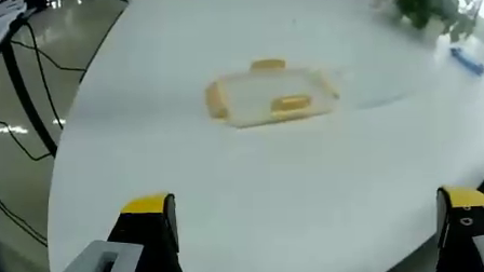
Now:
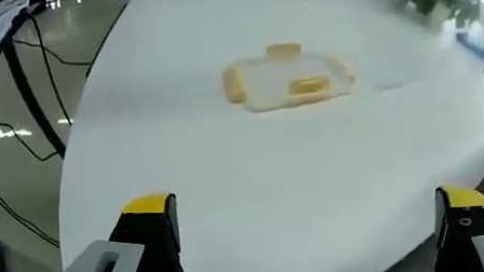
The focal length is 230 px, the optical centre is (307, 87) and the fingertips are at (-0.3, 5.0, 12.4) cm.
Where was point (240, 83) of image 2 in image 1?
[222, 99]
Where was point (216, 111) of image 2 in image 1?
[199, 125]
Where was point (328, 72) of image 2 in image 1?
[311, 90]
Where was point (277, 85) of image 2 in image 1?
[259, 102]
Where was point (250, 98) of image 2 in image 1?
[232, 114]
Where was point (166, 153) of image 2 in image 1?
[150, 164]
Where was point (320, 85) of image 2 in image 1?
[303, 103]
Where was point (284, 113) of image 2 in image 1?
[268, 130]
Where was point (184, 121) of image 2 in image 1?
[167, 134]
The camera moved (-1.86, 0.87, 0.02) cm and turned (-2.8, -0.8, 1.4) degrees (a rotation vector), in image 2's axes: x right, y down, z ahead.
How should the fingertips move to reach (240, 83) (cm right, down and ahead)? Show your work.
In image 1: (222, 99)
Lens distortion: too large to triangulate
Estimated depth: about 30.4 cm
Right of the camera: about -9.1 cm
Down from the camera: about -0.6 cm
Offset = (right, down, depth) - fingertips = (-9.1, -0.6, 30.4) - (-0.3, 5.0, 12.4) = (-8.8, -5.6, 18.0) cm
Between the fingers? no
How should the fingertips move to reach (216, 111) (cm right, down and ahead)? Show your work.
In image 1: (199, 125)
Lens distortion: too large to triangulate
Estimated depth: about 27.2 cm
Right of the camera: about -11.4 cm
Down from the camera: about 3.1 cm
Offset = (right, down, depth) - fingertips = (-11.4, 3.1, 27.2) - (-0.3, 5.0, 12.4) = (-11.1, -1.9, 14.8) cm
Between the fingers? no
